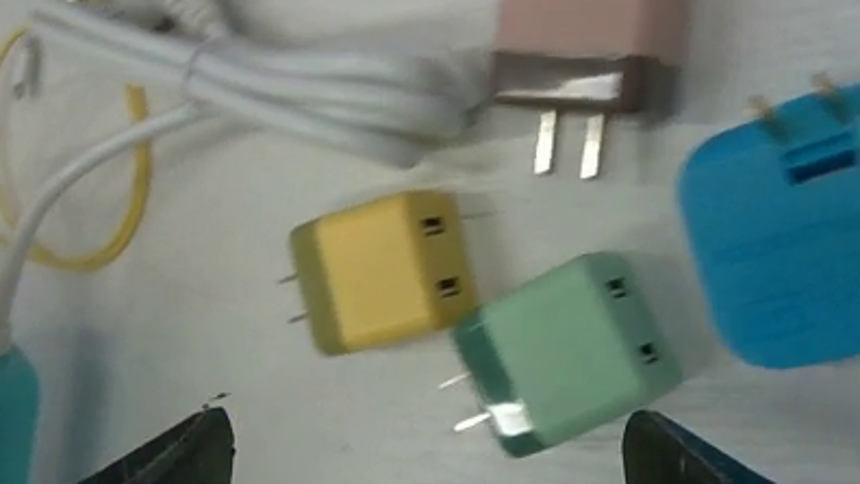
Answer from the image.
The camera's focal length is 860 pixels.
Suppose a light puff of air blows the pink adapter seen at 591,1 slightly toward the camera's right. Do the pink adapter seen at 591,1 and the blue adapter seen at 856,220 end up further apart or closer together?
Closer together.

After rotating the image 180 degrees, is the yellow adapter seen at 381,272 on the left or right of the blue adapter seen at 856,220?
Right.

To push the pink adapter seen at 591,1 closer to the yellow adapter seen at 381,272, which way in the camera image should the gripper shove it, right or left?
Left.

